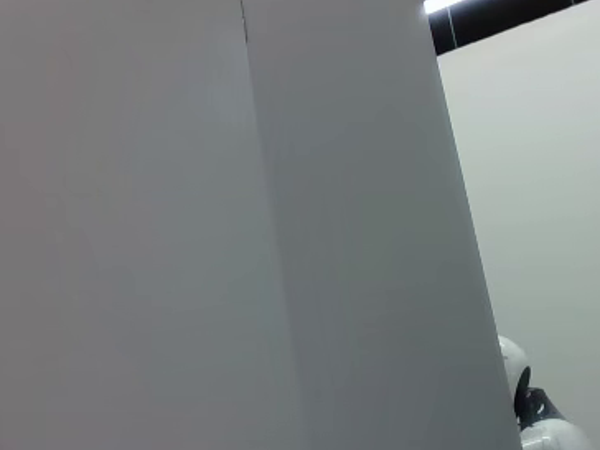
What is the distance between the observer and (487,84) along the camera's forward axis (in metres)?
3.509

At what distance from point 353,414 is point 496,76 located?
107.41 inches

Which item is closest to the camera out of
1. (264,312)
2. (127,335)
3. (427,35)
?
(127,335)

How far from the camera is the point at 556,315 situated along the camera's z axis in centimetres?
314.1

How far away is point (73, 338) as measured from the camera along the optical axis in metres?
0.666

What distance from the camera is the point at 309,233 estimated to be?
0.982 metres

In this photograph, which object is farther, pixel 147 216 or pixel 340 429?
pixel 340 429

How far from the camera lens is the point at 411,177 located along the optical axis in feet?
4.013

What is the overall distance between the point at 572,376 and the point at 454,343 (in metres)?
2.030

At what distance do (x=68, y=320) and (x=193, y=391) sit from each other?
129 millimetres

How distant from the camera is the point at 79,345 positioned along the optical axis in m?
0.670

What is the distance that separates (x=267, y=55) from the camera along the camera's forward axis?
1031 mm

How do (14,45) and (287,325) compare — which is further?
(287,325)

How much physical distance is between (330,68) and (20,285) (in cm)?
58.2

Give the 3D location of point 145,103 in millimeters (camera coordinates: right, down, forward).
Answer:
(-125, -99, 828)

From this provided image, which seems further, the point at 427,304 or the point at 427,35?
the point at 427,35

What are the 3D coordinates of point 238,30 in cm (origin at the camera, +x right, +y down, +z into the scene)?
(-6.0, -19.1, 99.8)

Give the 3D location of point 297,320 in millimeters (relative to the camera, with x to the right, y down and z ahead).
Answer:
(-2, 88, 915)

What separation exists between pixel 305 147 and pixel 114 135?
29.3 cm

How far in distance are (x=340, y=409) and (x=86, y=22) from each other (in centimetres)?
40.7

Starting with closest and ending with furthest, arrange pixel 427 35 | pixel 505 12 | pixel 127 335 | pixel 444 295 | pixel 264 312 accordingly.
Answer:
1. pixel 127 335
2. pixel 264 312
3. pixel 444 295
4. pixel 427 35
5. pixel 505 12

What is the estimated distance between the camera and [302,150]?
3.368ft

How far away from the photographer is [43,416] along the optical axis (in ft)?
2.041
